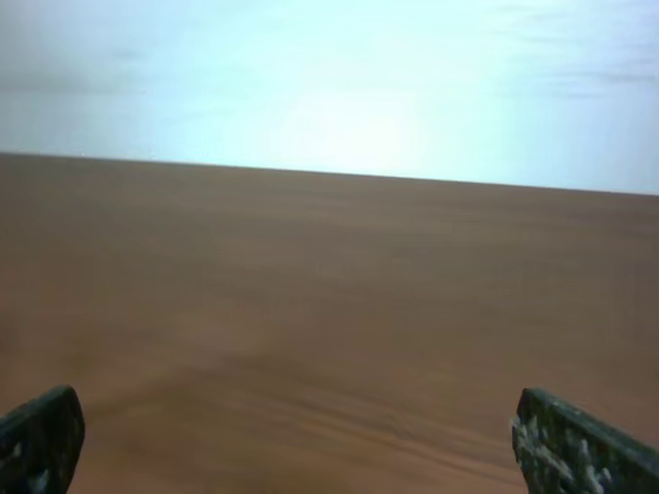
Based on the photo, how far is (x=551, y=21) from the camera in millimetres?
491

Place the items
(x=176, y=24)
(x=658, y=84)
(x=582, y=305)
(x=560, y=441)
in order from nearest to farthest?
(x=560, y=441) < (x=582, y=305) < (x=658, y=84) < (x=176, y=24)

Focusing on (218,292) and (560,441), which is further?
(218,292)

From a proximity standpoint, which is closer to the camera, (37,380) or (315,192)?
(37,380)

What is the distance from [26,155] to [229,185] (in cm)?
48.2

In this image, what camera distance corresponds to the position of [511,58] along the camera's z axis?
20.46 inches

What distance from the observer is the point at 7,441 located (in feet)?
0.22

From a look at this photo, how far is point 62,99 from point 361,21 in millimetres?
540

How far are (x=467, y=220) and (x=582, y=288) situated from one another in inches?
5.82

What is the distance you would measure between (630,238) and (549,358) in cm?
21.9

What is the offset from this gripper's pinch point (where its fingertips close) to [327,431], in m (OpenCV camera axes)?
(0.005, 0.086, 0.195)

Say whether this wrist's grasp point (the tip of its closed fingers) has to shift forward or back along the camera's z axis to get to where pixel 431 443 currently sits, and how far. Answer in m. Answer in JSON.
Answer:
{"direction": "forward", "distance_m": 0.186}

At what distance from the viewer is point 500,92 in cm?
54.3

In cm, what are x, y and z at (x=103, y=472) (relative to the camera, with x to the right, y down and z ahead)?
(-14.1, 14.2, 26.8)

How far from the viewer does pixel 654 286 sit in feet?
1.34

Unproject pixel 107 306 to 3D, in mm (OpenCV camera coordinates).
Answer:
(-212, 57, 411)

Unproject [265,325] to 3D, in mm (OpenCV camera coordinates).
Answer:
(-55, 68, 380)

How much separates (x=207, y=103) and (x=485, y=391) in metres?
0.55

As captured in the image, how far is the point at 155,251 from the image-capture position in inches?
19.45

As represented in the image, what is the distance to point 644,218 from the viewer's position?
506mm

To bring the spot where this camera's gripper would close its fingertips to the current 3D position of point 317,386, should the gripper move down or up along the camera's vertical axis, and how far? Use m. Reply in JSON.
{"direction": "down", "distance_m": 0.066}

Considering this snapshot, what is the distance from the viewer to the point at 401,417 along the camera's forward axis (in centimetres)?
29.8

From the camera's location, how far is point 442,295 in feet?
1.33

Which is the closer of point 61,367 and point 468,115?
point 61,367

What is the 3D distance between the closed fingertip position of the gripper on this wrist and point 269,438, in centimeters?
21.5

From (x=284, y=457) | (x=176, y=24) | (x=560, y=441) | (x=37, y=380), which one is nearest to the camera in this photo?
(x=560, y=441)

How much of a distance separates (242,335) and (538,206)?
383 millimetres
